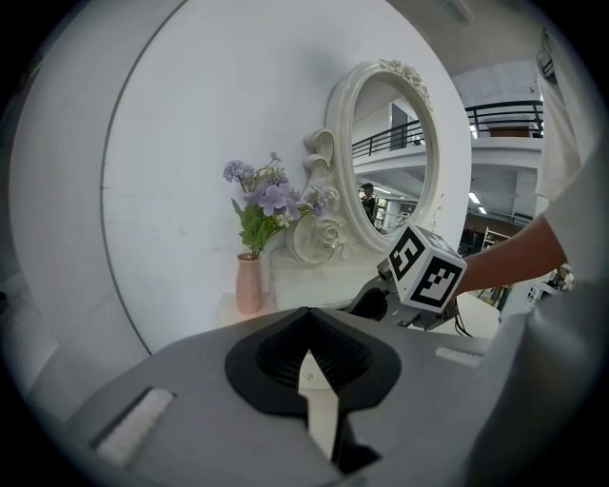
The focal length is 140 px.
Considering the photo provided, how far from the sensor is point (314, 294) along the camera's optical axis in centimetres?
26.1

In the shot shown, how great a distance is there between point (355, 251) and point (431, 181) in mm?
480

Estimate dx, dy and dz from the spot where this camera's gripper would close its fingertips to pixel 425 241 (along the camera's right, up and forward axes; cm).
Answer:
(10.8, 5.4, 0.7)

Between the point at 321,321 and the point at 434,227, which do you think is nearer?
the point at 321,321

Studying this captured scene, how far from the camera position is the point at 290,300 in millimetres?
234

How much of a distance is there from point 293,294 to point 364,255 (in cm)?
25.7

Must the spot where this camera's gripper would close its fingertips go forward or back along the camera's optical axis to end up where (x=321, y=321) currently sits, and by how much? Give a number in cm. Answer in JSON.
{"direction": "back", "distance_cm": 2.2}

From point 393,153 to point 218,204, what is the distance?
15.907 feet

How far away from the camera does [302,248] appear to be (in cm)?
32.7

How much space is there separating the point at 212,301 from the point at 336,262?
350mm

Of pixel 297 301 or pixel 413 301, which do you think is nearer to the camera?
pixel 413 301

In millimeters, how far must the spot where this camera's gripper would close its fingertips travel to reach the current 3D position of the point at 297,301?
133

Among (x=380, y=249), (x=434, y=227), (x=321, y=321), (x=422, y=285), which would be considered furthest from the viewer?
(x=434, y=227)

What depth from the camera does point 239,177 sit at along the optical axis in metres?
0.19

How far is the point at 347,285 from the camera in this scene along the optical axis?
30.8 cm

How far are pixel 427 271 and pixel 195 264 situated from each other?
1.396 feet

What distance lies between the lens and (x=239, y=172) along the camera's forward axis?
18.4 centimetres

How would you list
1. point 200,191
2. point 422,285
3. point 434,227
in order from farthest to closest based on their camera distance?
point 434,227 → point 200,191 → point 422,285

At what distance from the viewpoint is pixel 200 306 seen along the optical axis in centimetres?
32.1

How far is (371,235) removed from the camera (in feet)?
1.24

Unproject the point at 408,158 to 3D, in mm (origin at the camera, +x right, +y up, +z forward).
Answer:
(2770, 2266, 3109)

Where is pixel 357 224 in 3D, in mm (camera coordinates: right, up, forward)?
(128, 42, 354)

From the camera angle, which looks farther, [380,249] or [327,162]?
[380,249]

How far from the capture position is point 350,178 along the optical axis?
308 mm

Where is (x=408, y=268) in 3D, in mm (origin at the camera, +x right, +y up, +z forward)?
(106, -29, 131)

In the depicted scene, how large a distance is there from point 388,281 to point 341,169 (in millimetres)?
247

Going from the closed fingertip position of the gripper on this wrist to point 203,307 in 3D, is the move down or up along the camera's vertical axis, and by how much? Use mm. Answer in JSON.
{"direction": "down", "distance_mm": 129}
